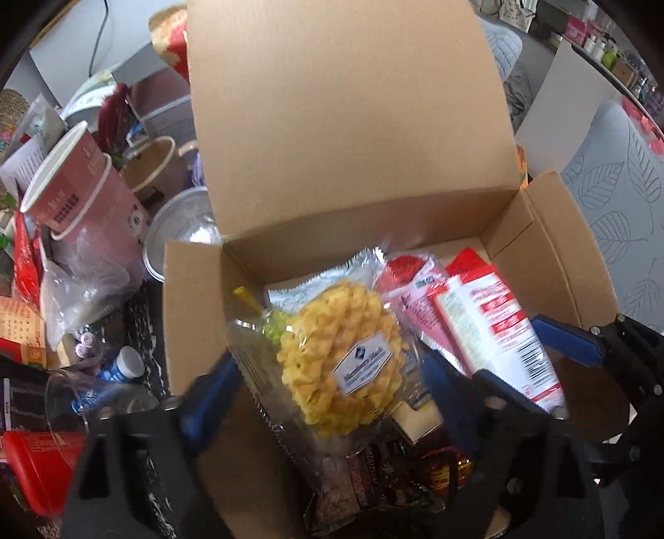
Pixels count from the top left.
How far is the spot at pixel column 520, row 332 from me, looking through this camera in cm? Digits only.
12.4
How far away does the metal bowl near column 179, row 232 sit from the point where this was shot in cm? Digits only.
22.2
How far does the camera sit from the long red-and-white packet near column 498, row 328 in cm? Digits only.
13.5
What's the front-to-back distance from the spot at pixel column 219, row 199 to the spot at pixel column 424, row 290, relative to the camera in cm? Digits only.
4.8
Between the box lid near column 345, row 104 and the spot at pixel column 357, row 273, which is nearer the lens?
box lid near column 345, row 104
